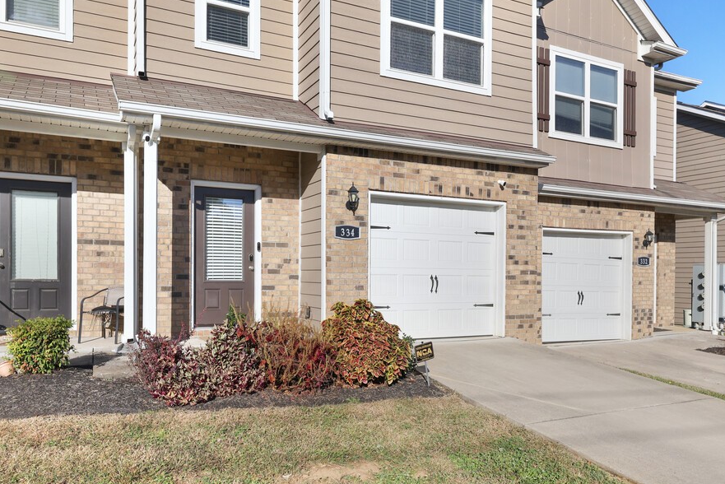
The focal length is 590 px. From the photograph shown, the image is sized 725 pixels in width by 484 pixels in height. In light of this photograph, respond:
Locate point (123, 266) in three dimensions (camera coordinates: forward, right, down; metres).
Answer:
(8.83, -3.57, 0.39)

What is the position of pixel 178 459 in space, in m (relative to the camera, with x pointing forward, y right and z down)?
(4.20, -1.34, 1.60)

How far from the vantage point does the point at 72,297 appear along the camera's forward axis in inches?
337

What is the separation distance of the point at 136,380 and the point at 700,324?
45.2 feet

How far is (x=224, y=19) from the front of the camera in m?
9.35

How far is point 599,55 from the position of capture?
39.7 ft

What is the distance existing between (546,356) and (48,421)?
6.32 m

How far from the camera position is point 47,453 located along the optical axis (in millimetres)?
4202

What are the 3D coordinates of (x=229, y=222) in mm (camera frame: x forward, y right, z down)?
(9174, -2053, -272)

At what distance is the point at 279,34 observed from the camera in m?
9.63

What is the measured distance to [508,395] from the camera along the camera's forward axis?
6366 millimetres

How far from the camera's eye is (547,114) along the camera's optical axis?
1128 centimetres

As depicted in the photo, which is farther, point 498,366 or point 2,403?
point 498,366

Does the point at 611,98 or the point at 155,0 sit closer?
the point at 155,0

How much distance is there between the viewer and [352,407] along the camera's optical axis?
5840 millimetres

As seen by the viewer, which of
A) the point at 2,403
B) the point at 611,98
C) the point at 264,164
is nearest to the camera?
the point at 2,403

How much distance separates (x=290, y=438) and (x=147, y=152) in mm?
4407

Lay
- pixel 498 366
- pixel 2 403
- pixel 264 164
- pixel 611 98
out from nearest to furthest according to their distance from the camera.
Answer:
pixel 2 403
pixel 498 366
pixel 264 164
pixel 611 98

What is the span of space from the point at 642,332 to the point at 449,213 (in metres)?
5.52

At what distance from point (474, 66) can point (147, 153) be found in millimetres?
5436

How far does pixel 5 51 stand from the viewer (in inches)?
330

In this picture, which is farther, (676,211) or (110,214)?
(676,211)

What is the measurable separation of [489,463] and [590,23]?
1039 cm
